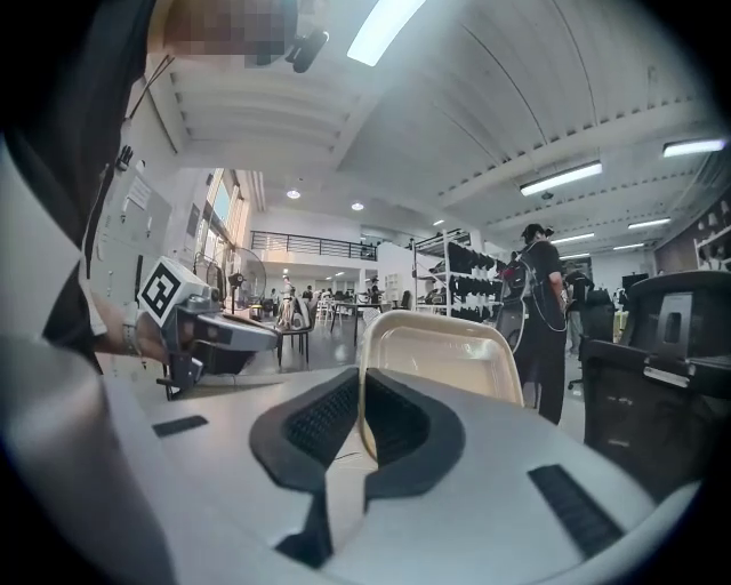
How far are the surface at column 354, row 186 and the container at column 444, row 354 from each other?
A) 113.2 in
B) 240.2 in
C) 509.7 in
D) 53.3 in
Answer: A
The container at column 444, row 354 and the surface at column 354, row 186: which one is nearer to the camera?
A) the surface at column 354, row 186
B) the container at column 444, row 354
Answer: B
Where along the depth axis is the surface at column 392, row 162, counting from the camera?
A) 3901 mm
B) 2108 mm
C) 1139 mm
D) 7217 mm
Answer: B
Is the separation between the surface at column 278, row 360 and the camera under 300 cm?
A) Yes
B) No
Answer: A
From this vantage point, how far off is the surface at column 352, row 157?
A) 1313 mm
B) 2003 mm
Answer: B
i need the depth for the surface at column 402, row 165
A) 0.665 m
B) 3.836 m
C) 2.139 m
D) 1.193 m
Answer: C
